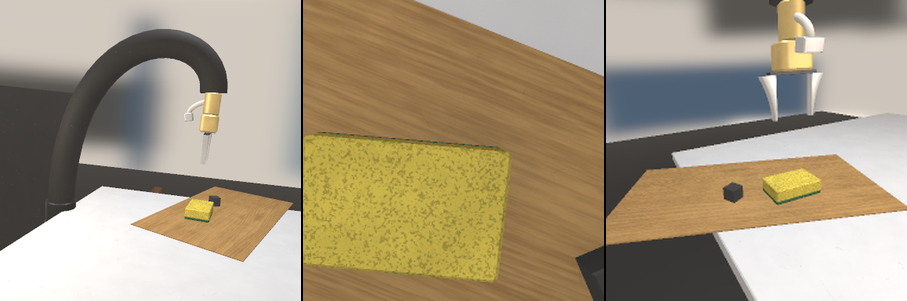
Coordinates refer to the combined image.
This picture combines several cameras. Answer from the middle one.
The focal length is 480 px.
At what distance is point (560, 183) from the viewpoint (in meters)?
0.290

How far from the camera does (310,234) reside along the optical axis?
9.84 inches

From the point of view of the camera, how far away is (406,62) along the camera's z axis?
0.277 metres

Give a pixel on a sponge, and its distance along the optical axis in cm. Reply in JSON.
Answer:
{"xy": [402, 206], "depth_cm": 25.2}

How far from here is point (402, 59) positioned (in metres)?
0.277

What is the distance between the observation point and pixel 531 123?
28.5 cm

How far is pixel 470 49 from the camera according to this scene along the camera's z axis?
279mm

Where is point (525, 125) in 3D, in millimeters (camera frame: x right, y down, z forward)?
(42, -14, 285)

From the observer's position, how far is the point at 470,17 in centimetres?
28.0

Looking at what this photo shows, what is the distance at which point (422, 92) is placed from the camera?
279 mm
